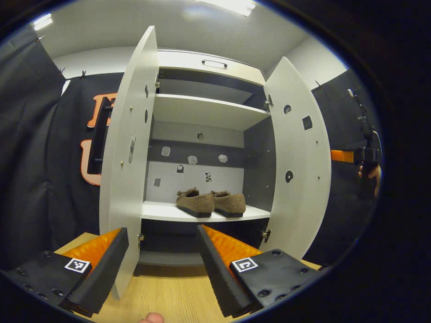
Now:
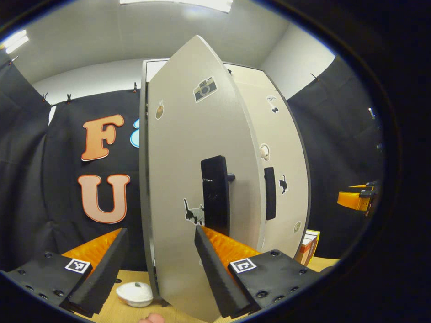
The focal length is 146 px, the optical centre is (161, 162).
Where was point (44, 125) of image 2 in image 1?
[57, 95]
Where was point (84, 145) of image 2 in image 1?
[91, 114]
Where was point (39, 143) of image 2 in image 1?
[51, 110]
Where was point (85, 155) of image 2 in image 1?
[91, 122]
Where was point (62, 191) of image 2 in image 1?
[64, 154]
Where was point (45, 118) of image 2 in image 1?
[59, 89]
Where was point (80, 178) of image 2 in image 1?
[82, 142]
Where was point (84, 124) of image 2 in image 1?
[94, 97]
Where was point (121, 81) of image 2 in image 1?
hidden
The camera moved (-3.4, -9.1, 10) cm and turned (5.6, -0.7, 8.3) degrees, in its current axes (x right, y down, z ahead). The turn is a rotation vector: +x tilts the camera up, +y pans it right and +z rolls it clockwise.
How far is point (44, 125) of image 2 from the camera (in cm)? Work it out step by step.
Same point in image 1: (57, 95)
Lens distortion: too large to triangulate
Depth by eye ≈ 74.0 cm
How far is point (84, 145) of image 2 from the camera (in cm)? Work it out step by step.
Same point in image 1: (91, 114)
Lens distortion: too large to triangulate
Depth by eye ≈ 82.7 cm
